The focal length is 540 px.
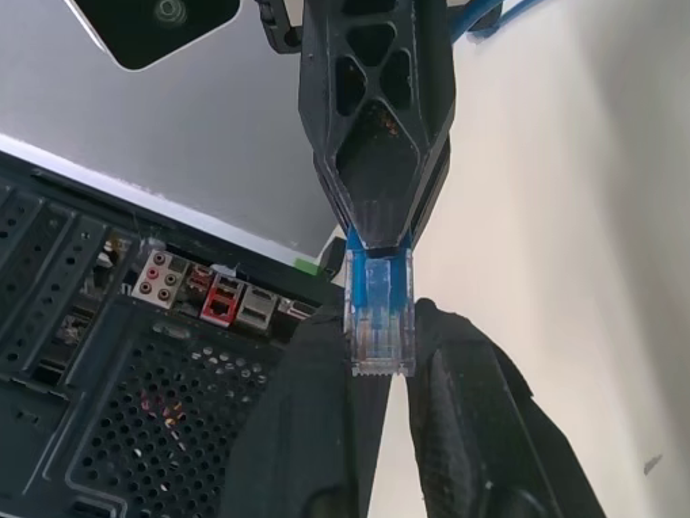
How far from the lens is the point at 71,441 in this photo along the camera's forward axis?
262 millimetres

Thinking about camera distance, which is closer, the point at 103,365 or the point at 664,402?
the point at 664,402

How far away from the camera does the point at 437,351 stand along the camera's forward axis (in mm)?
78

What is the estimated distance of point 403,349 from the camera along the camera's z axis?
8.5 cm

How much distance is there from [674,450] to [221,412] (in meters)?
0.23

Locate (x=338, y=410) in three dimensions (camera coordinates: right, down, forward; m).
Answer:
(-0.001, 0.019, 0.067)

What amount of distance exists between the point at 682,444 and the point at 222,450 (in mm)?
221

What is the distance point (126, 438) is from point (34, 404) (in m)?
0.05

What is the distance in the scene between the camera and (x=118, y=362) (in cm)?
28.9

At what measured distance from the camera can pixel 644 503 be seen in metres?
0.14

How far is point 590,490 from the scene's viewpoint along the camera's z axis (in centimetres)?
6.1

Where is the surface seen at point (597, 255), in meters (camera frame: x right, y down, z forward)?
(0.090, -0.001, 0.193)

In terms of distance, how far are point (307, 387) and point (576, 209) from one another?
7.01 inches

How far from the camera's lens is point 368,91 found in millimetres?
82

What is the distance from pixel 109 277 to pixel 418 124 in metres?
0.28

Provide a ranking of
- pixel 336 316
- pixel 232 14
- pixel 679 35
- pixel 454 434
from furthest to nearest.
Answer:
pixel 679 35
pixel 232 14
pixel 336 316
pixel 454 434

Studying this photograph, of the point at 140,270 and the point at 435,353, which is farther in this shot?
the point at 140,270

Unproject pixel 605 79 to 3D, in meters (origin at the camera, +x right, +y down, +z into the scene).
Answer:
(0.112, -0.078, 0.233)

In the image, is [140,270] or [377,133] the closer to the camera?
[377,133]

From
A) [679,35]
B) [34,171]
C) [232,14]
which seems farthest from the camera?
[34,171]

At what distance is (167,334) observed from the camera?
0.31 m

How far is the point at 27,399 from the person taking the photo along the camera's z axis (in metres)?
0.27

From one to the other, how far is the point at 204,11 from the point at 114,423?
0.716ft
